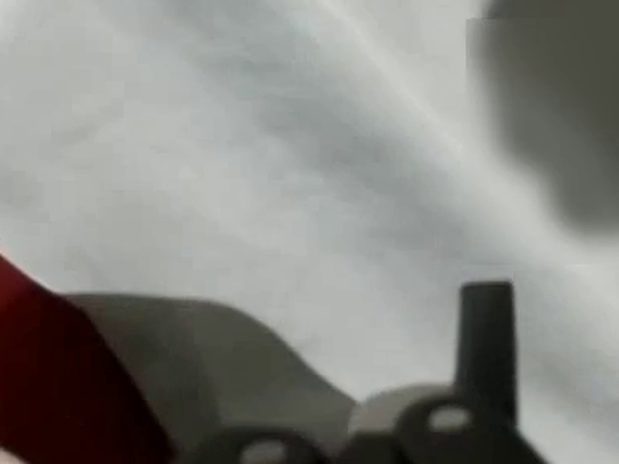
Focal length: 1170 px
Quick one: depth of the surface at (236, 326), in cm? 24 cm.
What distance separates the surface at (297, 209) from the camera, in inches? 9 in.
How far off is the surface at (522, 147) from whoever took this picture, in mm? 198 mm.
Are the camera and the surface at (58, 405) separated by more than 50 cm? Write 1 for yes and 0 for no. 0
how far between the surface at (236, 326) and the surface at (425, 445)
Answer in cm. 13 cm.
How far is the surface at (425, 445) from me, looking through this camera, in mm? 119 mm.
